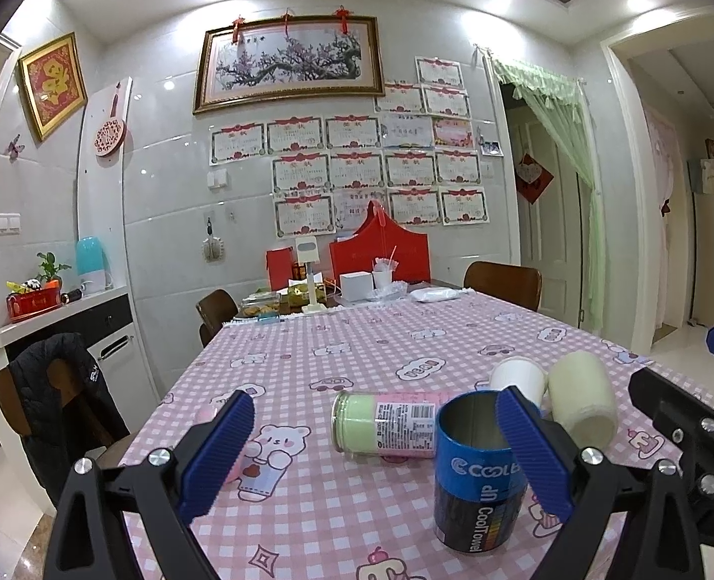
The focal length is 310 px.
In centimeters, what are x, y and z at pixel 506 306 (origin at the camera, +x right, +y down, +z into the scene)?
(41.6, 4.2, 79.0)

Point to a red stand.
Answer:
(379,258)

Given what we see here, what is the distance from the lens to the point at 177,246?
1328mm

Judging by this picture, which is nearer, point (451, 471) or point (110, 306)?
point (451, 471)

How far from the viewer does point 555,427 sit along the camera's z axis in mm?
74

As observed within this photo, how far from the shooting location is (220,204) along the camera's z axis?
4.394ft

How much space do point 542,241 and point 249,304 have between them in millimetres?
2254

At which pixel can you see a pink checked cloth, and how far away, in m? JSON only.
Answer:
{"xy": [320, 536], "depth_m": 0.191}

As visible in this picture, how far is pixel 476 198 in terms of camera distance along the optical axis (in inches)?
60.83

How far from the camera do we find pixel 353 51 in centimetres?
129.3

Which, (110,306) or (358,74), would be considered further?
(358,74)

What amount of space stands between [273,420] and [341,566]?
0.797 ft

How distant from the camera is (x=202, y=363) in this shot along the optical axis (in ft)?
1.947

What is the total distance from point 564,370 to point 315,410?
0.321m

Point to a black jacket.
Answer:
(40, 394)

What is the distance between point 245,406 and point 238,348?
2.089ft

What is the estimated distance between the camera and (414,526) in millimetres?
193

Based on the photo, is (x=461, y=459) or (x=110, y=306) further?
(x=110, y=306)

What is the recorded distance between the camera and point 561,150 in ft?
5.152

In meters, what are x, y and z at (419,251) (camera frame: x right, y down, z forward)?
(0.269, -0.168, 1.320)
